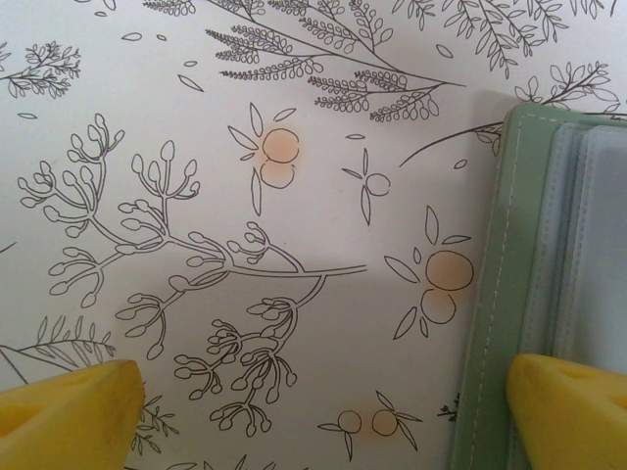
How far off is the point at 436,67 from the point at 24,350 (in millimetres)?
141

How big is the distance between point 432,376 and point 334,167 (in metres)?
0.062

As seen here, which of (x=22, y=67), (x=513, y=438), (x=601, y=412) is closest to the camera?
(x=601, y=412)

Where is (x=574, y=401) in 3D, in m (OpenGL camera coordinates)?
(0.048, -0.031, -0.070)

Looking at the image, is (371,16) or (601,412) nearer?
(601,412)

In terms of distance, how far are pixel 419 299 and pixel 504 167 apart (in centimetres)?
4.2

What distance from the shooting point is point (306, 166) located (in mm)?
108

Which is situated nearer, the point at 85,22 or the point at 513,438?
the point at 513,438

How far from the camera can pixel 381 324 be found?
0.102 m

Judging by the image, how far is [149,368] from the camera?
103 millimetres

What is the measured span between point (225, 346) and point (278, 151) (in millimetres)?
56

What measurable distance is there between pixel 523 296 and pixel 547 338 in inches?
0.49

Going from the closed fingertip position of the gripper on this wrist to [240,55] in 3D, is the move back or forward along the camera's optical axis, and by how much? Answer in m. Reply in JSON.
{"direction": "forward", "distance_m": 0.019}

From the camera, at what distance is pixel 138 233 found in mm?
107

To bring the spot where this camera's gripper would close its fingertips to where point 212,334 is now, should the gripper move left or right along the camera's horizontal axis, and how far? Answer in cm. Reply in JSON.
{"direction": "left", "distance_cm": 3.0}

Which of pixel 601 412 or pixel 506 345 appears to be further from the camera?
pixel 506 345

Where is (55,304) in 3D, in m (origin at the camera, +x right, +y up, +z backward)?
(-0.073, -0.019, -0.106)

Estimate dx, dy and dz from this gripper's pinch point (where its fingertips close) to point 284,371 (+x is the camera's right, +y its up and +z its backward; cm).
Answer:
(-1.0, -0.2, -0.8)

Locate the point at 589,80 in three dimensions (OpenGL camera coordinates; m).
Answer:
(0.077, 0.044, -0.107)

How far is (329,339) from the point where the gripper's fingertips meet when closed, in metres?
0.011

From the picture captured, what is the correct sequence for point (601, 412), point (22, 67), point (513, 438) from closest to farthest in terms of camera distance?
point (601, 412) → point (513, 438) → point (22, 67)

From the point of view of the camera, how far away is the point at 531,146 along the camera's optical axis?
100mm

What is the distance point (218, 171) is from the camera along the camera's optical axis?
0.108m

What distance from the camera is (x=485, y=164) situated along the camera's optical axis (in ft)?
0.347

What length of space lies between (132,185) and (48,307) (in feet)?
0.136

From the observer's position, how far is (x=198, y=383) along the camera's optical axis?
10.2 cm

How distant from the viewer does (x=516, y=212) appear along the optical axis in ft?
0.325
